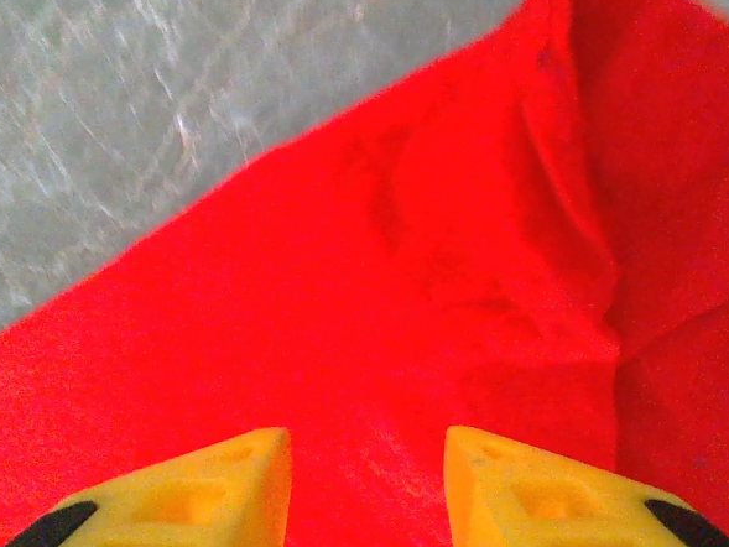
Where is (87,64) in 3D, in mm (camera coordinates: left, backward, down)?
(107, -183, -80)

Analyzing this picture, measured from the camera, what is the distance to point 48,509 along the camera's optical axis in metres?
0.25

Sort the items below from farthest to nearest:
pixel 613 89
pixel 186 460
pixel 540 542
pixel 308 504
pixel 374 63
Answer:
pixel 308 504 → pixel 374 63 → pixel 613 89 → pixel 186 460 → pixel 540 542

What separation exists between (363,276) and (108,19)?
13.5 cm

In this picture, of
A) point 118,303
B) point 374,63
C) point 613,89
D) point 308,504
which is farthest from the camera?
point 118,303

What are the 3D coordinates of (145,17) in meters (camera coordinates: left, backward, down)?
(0.077, -0.168, -0.090)

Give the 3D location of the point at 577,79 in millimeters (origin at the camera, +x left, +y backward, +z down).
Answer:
(-51, -115, -47)

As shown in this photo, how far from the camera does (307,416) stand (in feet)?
0.56

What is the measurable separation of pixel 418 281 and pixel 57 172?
6.44 inches

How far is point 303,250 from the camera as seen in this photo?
0.16m

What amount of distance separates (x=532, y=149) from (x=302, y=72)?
0.07 metres

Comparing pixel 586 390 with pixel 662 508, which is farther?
pixel 586 390

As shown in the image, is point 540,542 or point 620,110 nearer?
point 540,542

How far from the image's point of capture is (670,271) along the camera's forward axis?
116 millimetres

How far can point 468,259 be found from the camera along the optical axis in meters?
0.14

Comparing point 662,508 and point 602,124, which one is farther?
point 602,124

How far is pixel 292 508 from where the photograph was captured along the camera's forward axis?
18.0 cm

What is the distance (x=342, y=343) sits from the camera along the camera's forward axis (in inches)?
6.27

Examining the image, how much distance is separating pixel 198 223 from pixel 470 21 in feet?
0.37

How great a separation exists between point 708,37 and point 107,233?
208mm

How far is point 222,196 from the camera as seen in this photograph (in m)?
0.17

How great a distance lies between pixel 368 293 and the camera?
15.2cm

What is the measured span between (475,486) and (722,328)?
0.276 feet
